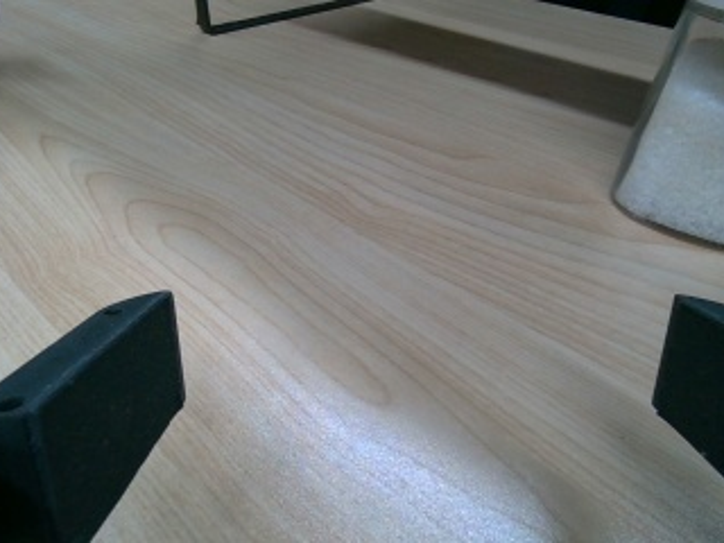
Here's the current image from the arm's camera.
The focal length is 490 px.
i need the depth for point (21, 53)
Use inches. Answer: 17.5 in
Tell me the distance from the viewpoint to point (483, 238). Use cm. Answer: 26.4 cm
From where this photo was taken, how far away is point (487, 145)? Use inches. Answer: 13.7 in
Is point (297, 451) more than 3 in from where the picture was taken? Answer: yes
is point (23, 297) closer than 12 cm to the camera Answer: no
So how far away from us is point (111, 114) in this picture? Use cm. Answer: 35.9 cm
